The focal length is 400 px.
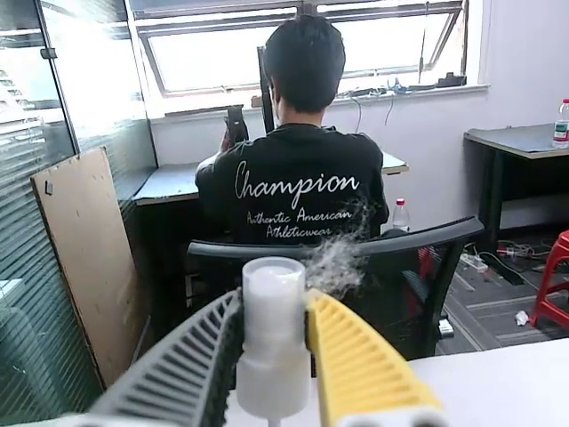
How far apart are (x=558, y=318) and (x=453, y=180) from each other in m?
0.938

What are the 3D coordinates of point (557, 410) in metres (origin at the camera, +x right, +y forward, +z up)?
(0.342, 0.498, -0.246)

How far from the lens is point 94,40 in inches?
58.63

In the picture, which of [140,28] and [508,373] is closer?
[508,373]

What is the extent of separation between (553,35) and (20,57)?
8.167 feet

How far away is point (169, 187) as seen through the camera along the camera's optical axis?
68.65 inches

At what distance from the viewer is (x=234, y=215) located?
0.982 meters

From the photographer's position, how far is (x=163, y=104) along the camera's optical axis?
7.275 ft

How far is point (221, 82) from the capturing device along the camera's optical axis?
222.6cm

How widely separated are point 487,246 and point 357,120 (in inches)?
42.42

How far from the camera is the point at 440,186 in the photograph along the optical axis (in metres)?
2.363

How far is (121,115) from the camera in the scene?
5.454 feet

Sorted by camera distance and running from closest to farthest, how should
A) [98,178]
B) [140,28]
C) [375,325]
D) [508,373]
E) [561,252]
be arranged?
[508,373] < [375,325] < [98,178] < [561,252] < [140,28]

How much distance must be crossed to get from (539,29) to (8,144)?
249.6 cm

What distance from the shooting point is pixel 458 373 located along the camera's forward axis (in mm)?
572

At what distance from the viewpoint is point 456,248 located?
2.214 ft

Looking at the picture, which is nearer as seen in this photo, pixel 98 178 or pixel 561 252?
pixel 98 178

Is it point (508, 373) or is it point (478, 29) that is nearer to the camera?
point (508, 373)

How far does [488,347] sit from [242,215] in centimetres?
132.6

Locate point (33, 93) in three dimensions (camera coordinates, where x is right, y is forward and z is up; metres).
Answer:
(-0.631, 1.006, 0.302)

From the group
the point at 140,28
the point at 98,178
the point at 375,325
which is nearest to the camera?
the point at 375,325

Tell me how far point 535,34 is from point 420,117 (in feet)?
2.485

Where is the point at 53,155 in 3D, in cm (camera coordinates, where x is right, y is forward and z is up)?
(-61.3, 106.6, 15.7)
